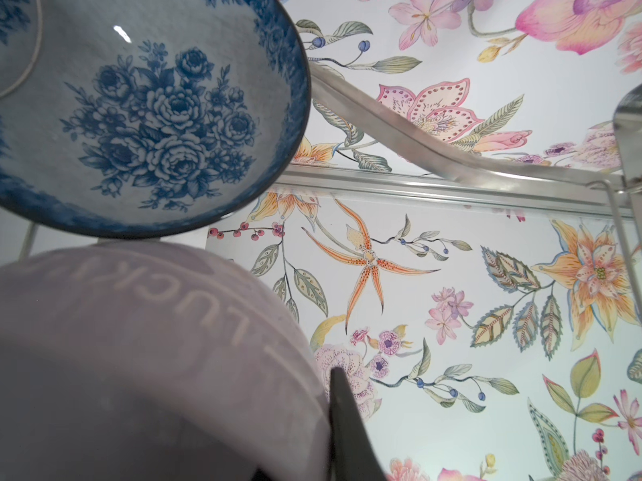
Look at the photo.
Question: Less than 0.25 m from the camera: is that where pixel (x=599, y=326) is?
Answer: No.

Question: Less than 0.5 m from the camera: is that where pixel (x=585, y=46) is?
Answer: Yes.

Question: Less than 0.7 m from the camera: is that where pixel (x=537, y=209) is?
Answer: Yes.

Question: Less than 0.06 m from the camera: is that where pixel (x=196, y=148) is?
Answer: No.

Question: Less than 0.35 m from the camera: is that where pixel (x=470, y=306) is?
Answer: No.

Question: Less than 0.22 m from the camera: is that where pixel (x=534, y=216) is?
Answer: No.

